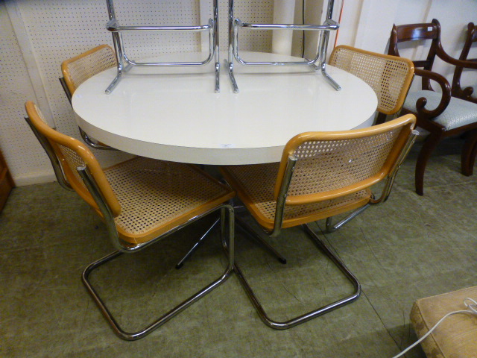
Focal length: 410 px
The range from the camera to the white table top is 1.37 metres.
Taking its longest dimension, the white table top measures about 1.04 metres.
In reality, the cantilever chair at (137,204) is 0.52 metres wide.
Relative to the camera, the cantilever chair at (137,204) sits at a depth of 1.46 metres.
